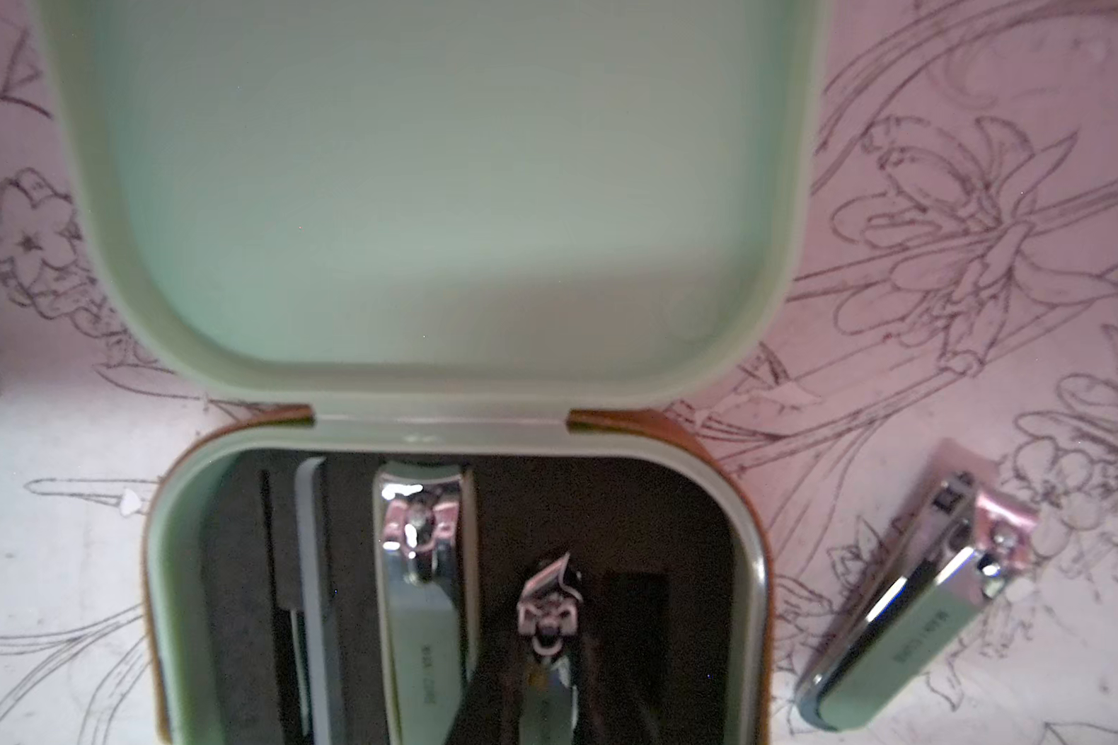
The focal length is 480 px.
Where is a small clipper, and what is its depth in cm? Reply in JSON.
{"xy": [962, 555], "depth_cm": 8.3}
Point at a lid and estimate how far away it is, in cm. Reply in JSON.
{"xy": [443, 175], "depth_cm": 8.7}
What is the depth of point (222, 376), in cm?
9.2
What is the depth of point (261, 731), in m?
0.10
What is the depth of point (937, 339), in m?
0.09
